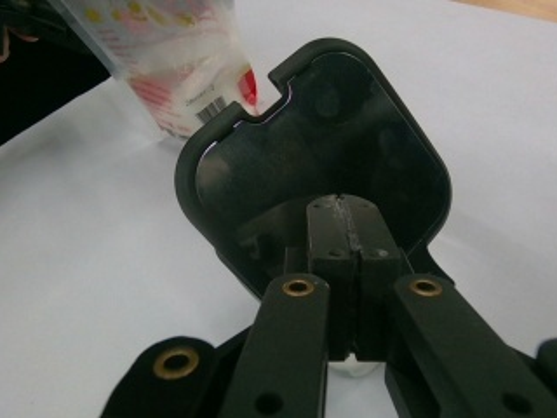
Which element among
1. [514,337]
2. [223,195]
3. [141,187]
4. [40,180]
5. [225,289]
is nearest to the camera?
[223,195]

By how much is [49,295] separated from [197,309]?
13.2 cm

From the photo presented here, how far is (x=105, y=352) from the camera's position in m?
0.252

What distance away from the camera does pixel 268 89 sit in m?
0.361

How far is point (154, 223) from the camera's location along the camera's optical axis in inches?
12.05

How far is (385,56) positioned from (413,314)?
32.4 centimetres

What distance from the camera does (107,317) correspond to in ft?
0.879

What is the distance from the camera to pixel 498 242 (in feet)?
0.675

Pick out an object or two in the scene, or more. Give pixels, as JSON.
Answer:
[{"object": "black lid", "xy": [315, 164]}]

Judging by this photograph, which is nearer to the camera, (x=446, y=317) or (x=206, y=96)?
(x=446, y=317)

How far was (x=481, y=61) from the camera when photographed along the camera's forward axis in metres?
0.294

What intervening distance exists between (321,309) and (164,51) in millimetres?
231

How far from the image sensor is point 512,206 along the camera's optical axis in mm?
216

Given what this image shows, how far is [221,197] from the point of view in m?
0.136

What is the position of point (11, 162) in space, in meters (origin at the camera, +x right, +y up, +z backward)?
(-0.288, 0.050, -0.431)

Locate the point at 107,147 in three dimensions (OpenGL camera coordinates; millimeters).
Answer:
(-169, 61, -389)

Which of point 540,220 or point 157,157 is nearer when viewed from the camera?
point 540,220

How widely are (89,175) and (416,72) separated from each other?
31.3cm
